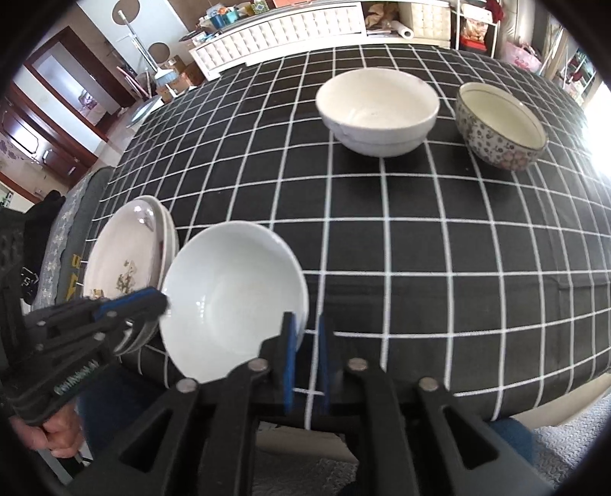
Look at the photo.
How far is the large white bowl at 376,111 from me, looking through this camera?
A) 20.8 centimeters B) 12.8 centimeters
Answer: A
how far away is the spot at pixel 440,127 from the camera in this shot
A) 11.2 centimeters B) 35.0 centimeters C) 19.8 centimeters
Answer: C
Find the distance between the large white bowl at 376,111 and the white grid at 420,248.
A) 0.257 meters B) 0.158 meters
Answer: B
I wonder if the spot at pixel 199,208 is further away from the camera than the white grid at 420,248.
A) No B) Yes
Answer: B
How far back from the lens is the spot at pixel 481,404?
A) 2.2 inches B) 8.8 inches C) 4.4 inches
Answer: C
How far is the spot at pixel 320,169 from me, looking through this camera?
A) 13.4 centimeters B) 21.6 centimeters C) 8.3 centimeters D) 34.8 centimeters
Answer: B
